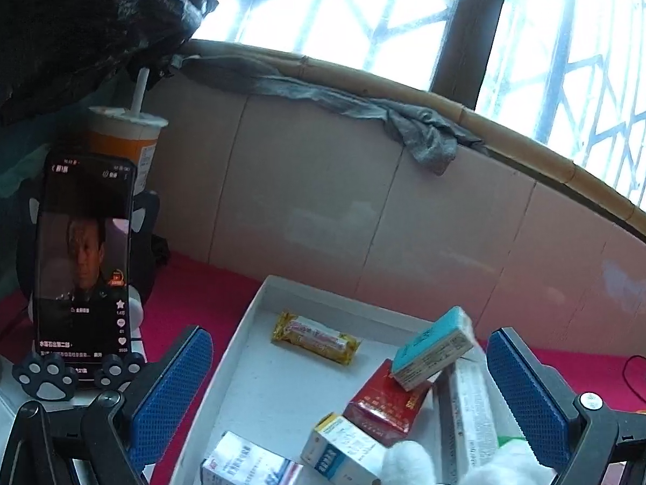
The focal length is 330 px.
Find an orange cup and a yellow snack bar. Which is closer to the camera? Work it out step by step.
Orange cup: pixel (120, 147), depth ≈ 23.7 cm
Yellow snack bar: pixel (316, 337), depth ≈ 30.9 cm
Compare the depths: 23.7 < 30.9
Closer to the camera: orange cup
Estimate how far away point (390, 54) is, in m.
0.552
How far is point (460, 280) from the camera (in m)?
0.440
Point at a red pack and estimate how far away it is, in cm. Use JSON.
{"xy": [386, 403], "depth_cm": 24.3}
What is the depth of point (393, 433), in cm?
22.0
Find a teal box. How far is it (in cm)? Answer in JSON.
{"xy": [432, 346], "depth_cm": 25.4}
